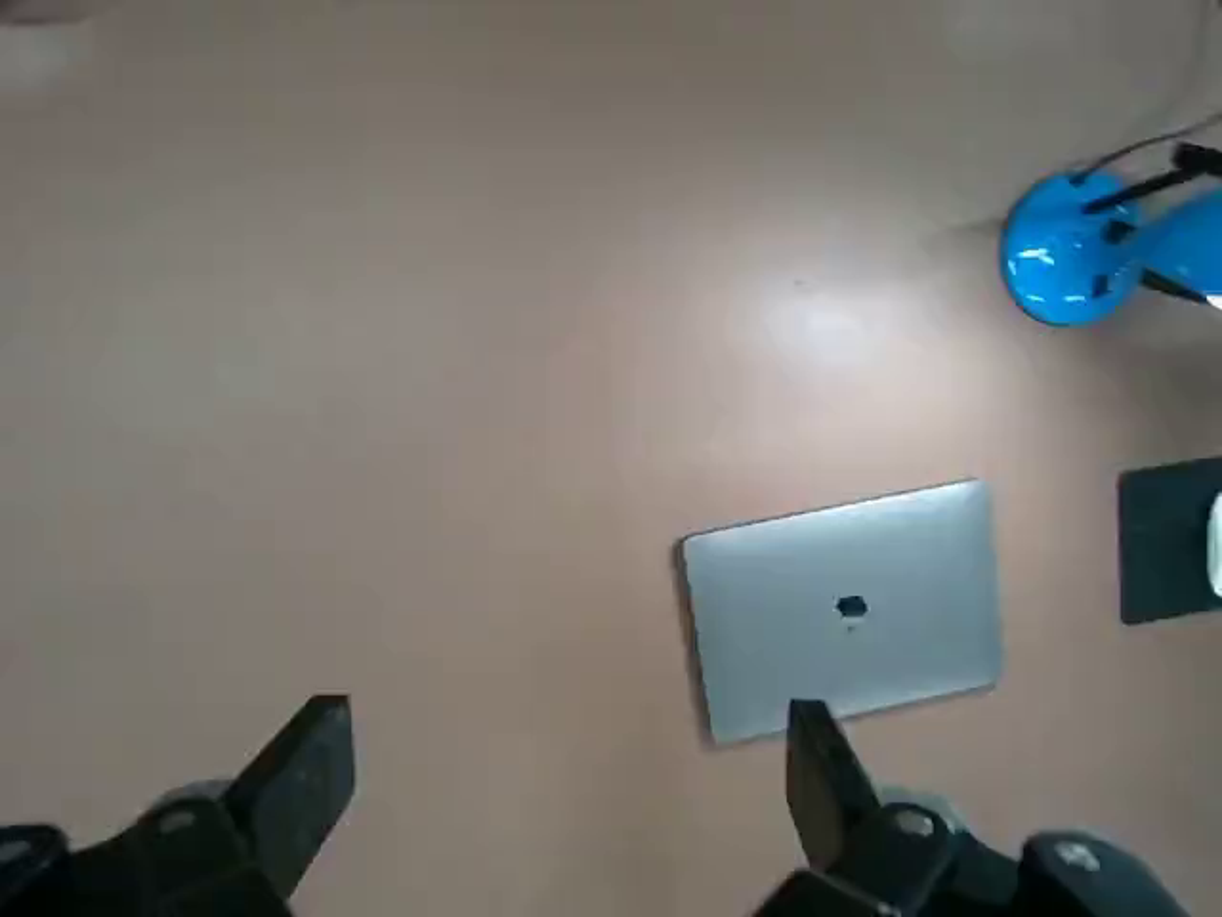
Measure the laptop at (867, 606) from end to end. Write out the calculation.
Actual span ≈ 29.8 cm
Edges: (697, 640), (995, 582)
Apparent span = sqrt((995 - 697)^2 + (640 - 582)^2) = 304 px
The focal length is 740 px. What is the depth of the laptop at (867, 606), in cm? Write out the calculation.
Depth = focal length * actual span / apparent span = 740 * 29.8 / 304 = 72.5 cm
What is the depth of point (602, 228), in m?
0.639
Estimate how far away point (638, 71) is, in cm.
62.3
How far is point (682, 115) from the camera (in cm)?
63.2
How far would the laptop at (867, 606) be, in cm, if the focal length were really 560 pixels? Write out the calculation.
Depth = focal length * actual span / apparent span = 560 * 29.8 / 304 = 54.9 cm
